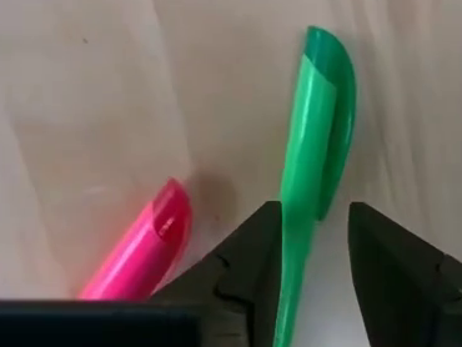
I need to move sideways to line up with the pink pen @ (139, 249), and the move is 50 millimetres left.
